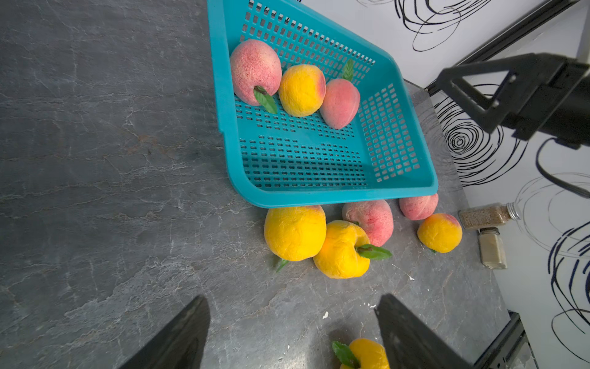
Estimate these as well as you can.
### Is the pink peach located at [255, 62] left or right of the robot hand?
left

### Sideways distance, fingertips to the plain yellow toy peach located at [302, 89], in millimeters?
13 mm to the right

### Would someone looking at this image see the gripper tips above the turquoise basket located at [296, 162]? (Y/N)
N

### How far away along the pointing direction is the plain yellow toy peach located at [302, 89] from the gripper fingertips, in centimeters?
26.0 cm

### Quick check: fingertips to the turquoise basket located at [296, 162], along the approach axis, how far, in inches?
9.9 in

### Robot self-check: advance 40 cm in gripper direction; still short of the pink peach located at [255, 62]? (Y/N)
N

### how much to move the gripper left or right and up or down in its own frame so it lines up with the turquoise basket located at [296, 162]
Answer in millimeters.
5 mm to the right; 29 mm down

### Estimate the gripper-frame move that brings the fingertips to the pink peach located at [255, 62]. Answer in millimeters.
47 mm to the left; 102 mm up; 231 mm forward

